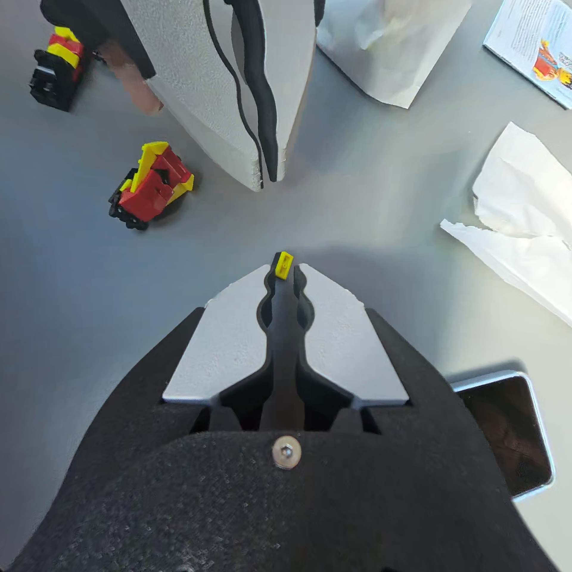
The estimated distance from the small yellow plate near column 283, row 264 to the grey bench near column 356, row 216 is 6.7 cm.
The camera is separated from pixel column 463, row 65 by 21.5 cm.
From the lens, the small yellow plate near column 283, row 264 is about 15.2 cm away.
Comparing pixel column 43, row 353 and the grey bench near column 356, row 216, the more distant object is the grey bench near column 356, row 216.
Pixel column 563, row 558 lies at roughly 16.2 cm from the camera.
